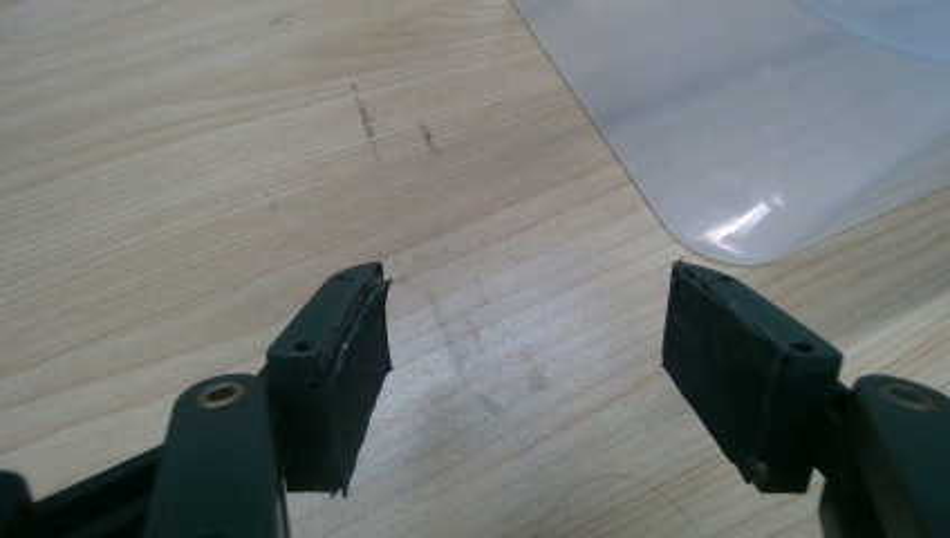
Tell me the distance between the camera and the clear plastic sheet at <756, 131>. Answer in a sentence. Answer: The distance between the lens and the clear plastic sheet at <756, 131> is 0.179 metres.
